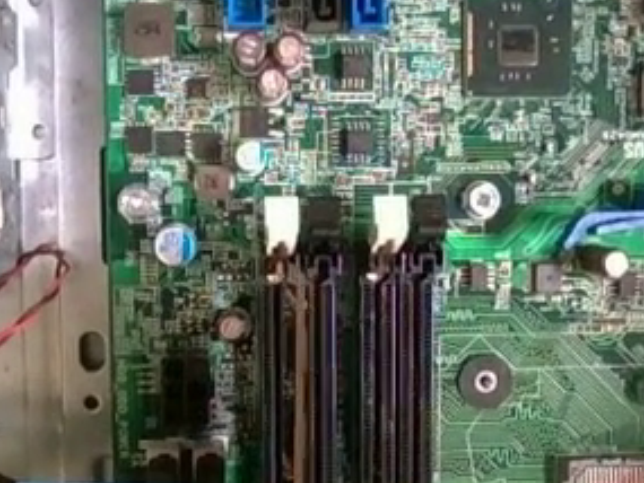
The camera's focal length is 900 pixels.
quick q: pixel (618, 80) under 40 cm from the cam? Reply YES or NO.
YES
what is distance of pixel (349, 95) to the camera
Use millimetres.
192 mm from the camera.
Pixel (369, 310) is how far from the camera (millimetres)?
Estimated at 187 mm.
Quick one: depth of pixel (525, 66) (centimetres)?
Somewhere near 19.7 cm.
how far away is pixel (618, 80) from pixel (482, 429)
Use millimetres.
The distance is about 81 mm.
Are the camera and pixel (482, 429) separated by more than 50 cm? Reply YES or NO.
NO
